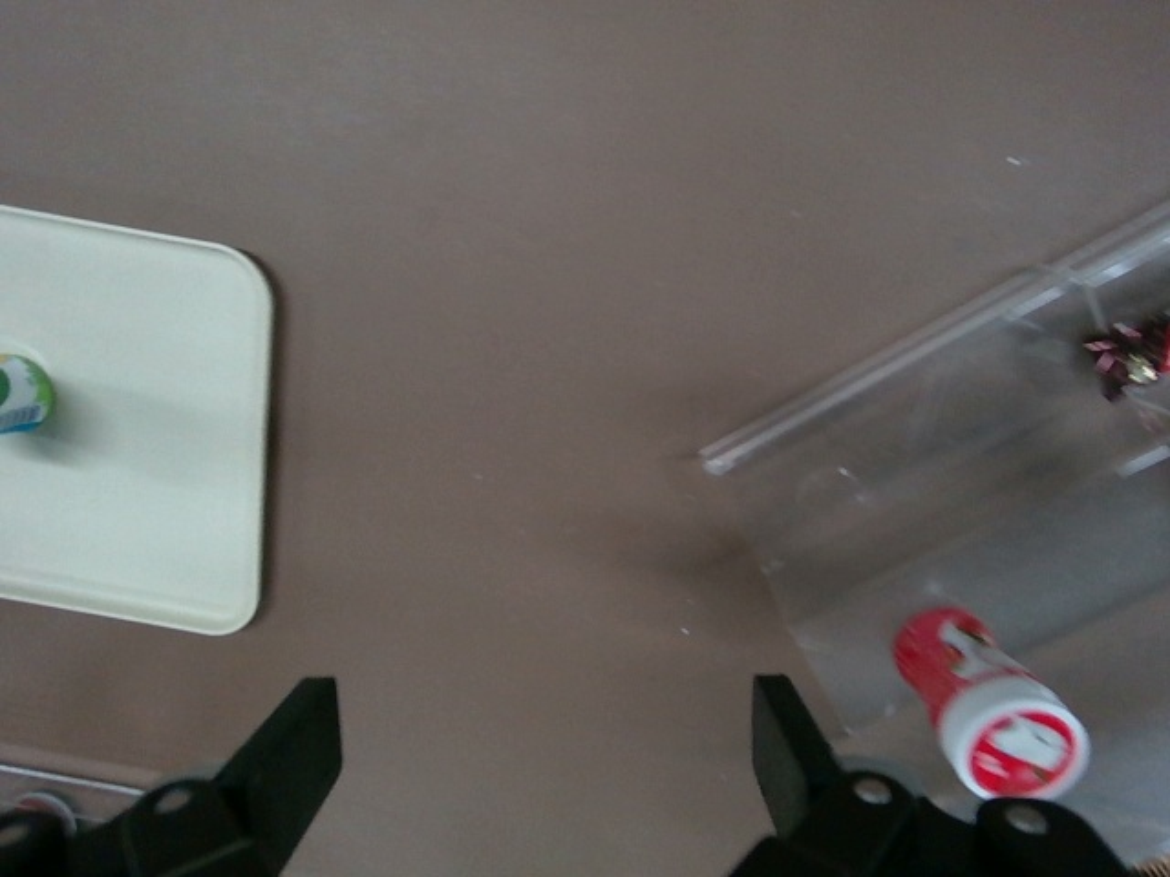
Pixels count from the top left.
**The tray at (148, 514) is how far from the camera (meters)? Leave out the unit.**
0.474

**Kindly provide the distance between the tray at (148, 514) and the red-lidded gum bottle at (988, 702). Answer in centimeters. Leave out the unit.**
50.6

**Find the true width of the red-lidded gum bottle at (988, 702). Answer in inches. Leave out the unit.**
2.0

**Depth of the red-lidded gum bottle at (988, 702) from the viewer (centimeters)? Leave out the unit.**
29.7

